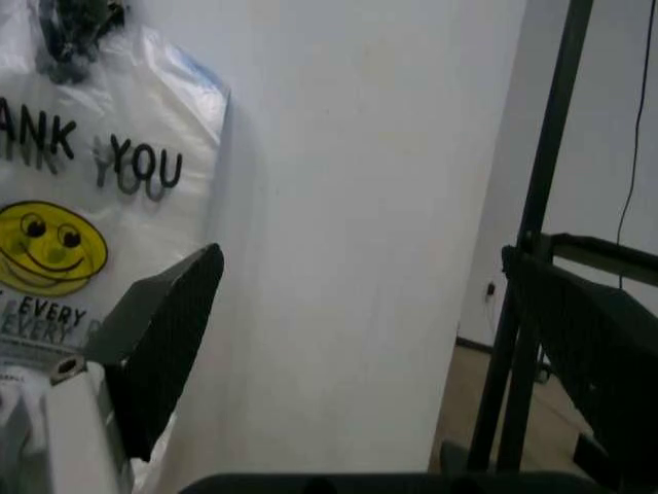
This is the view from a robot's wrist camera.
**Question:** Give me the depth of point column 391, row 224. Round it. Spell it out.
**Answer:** forty-two centimetres

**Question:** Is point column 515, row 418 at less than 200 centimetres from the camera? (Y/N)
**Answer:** Y

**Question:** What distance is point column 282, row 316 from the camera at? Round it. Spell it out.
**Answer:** forty-one centimetres

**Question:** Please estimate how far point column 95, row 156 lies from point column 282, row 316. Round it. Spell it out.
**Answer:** twenty-four centimetres

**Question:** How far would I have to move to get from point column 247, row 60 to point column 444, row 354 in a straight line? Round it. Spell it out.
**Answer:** thirty-seven centimetres

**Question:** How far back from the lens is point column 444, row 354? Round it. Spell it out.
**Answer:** forty-four centimetres

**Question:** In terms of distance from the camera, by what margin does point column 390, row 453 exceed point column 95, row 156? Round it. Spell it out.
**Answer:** ten centimetres

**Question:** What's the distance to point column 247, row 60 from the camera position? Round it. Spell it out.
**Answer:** thirty-nine centimetres

